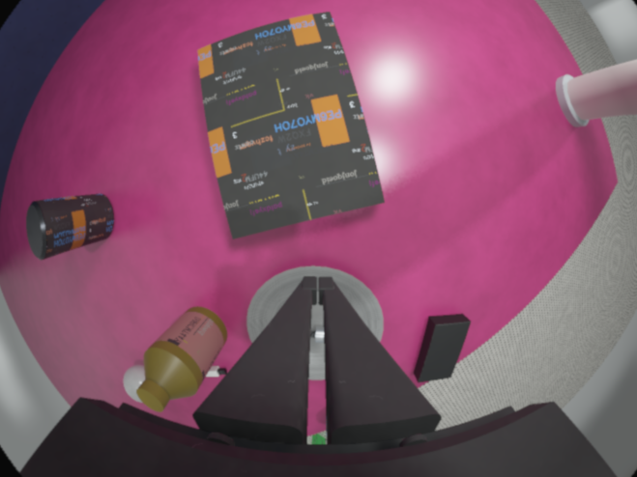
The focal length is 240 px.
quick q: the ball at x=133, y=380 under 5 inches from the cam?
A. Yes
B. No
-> B. No
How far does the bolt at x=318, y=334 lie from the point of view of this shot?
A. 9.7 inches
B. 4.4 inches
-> A. 9.7 inches
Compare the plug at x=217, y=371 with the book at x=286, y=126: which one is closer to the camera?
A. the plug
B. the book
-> B. the book
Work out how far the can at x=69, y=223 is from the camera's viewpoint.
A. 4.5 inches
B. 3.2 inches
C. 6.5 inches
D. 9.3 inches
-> C. 6.5 inches
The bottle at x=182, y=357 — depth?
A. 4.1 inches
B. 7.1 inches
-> B. 7.1 inches
